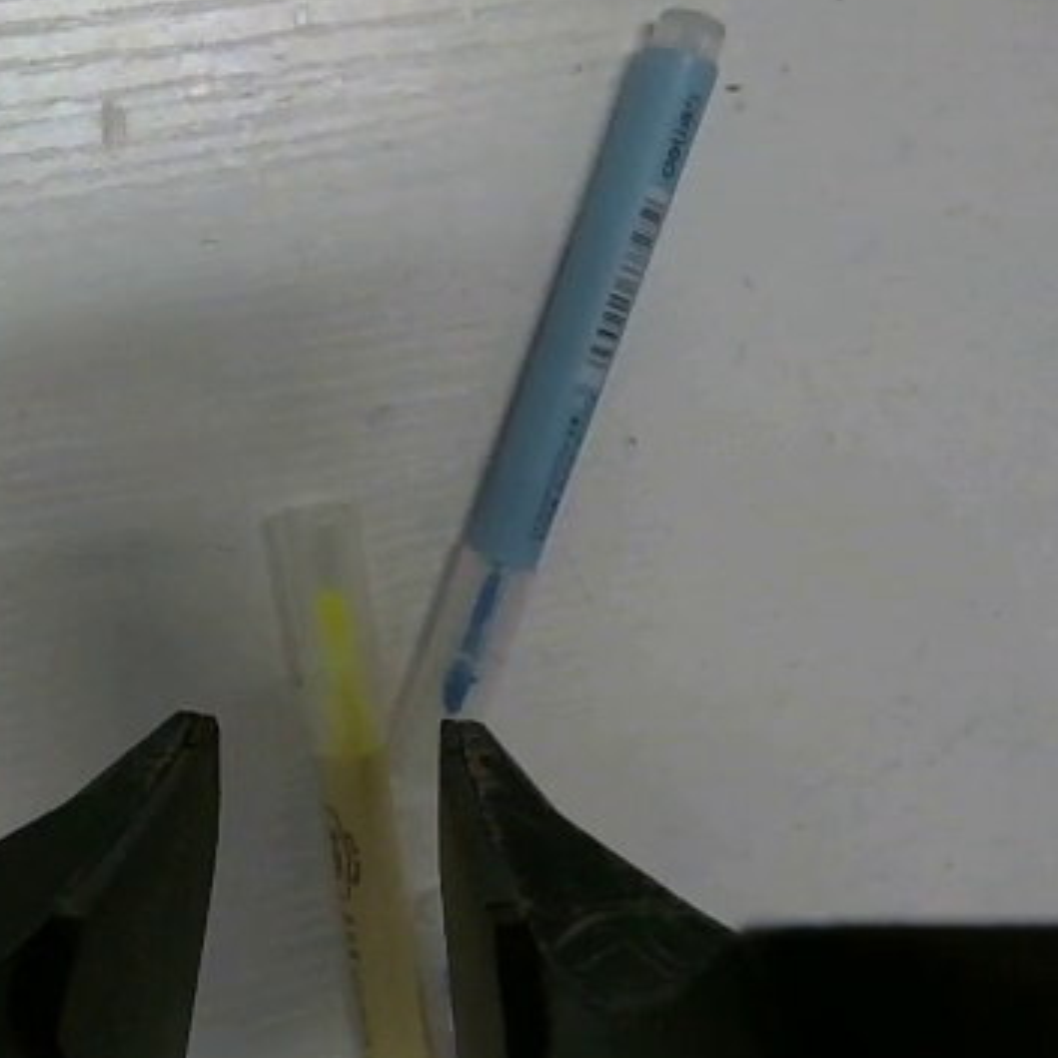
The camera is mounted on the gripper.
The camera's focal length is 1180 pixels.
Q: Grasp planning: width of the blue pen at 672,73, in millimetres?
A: 12
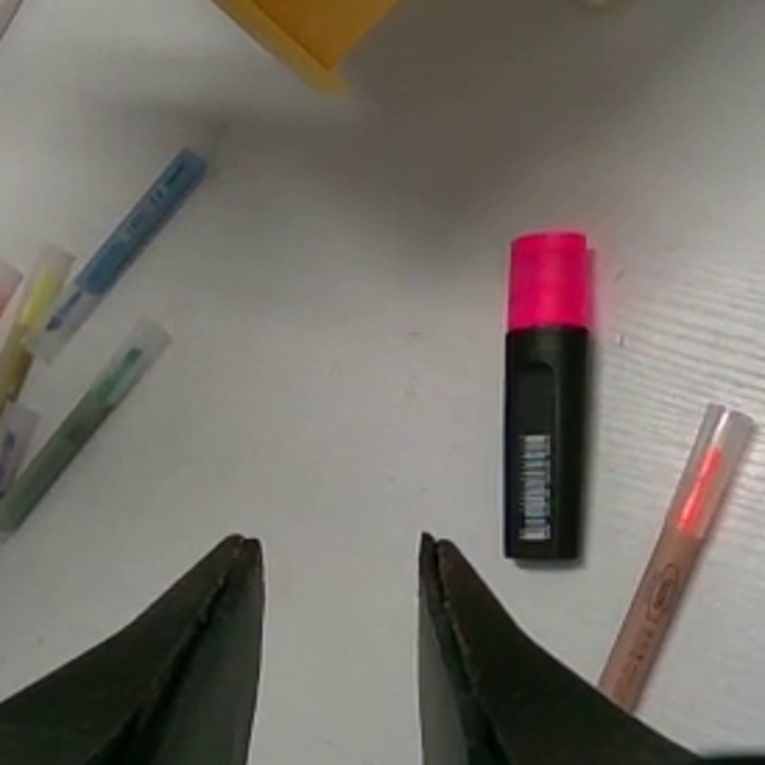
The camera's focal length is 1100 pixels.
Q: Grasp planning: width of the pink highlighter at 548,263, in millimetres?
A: 25
